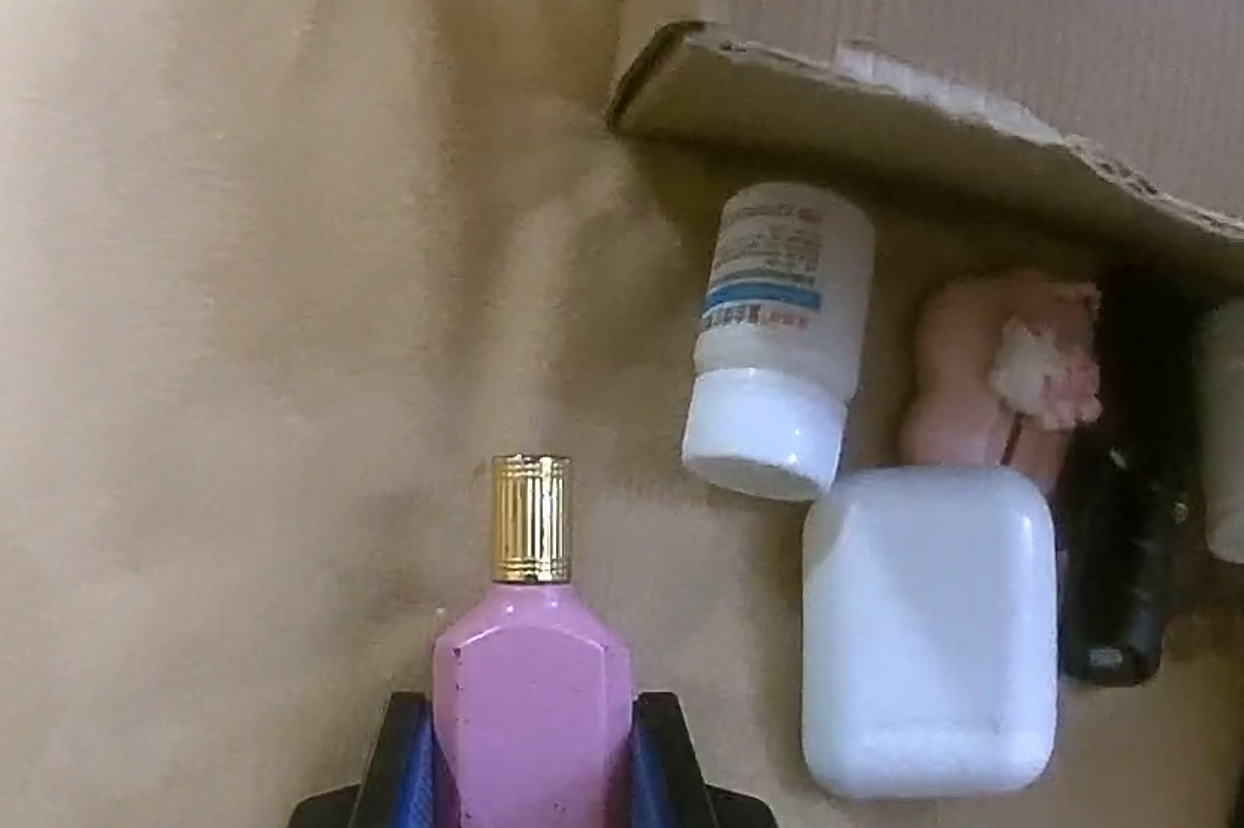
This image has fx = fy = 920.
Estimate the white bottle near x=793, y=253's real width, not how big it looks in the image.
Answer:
roughly 2.6 cm
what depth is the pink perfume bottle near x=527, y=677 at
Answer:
roughly 10.6 cm
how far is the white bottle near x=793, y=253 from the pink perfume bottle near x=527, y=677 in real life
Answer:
roughly 7.9 cm
